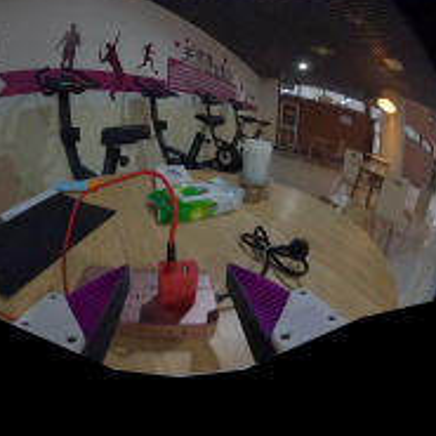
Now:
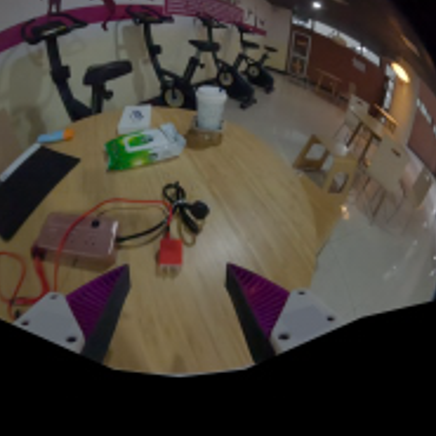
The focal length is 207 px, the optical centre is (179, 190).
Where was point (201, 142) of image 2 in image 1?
[251, 197]
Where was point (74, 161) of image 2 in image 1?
[108, 212]
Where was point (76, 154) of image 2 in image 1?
[109, 205]
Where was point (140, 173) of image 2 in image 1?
[201, 225]
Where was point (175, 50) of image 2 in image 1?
[176, 130]
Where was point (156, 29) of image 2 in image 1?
[161, 104]
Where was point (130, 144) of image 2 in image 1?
[185, 194]
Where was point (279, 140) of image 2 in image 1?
hidden
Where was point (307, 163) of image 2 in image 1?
hidden
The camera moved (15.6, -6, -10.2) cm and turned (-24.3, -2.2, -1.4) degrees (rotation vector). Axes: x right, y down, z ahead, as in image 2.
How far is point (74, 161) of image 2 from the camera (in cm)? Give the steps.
Match in image 1: (108, 212)
Lens distortion: too large to triangulate
Depth ≈ 52.6 cm
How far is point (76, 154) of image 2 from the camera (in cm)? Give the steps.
Match in image 1: (109, 205)
Lens distortion: too large to triangulate
Depth ≈ 55.8 cm
